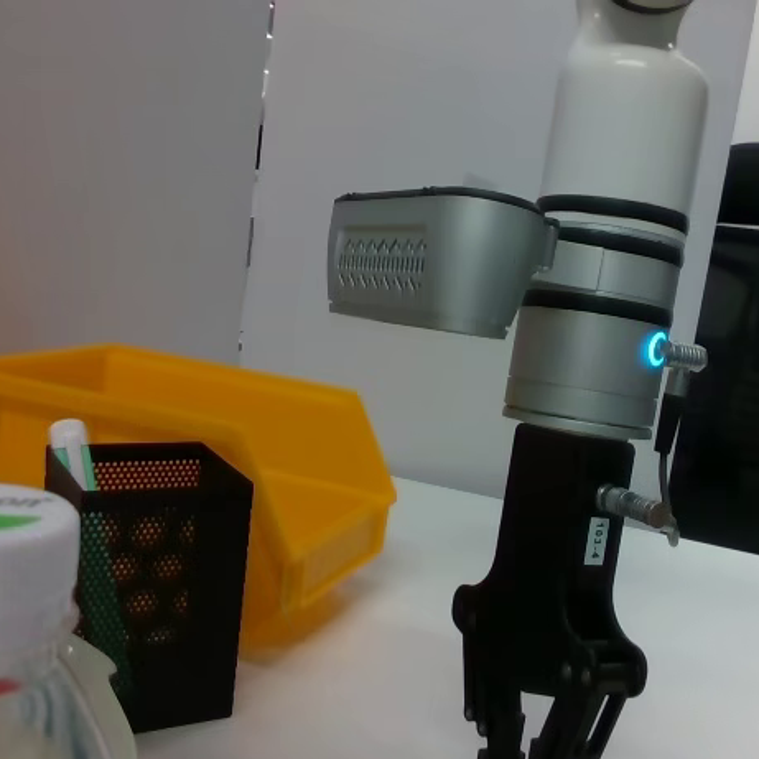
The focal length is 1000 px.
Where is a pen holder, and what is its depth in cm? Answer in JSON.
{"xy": [168, 509], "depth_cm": 41.0}
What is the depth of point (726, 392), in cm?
223.4
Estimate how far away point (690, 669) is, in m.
0.569
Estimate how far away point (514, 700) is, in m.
0.367
